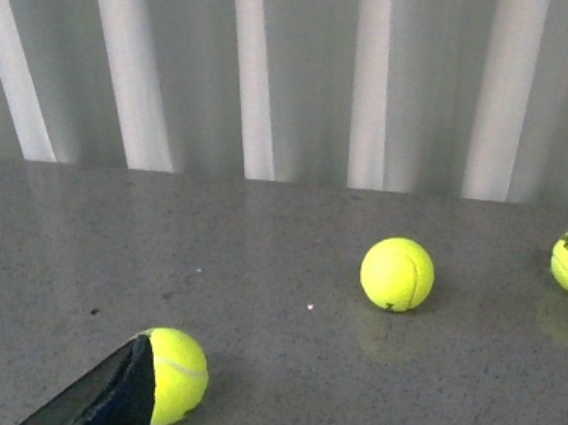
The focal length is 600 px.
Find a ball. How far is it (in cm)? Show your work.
Pixel: (395, 269)
Edges: (360, 274), (434, 274)
Apparent span = 434 - 360 = 74 px
True span ≈ 6.6 cm
Depth = focal length × true span / apparent span = 600 × 6.6 / 74 = 53.5 cm
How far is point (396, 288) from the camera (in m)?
0.531
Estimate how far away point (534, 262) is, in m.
0.646
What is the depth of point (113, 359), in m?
0.091
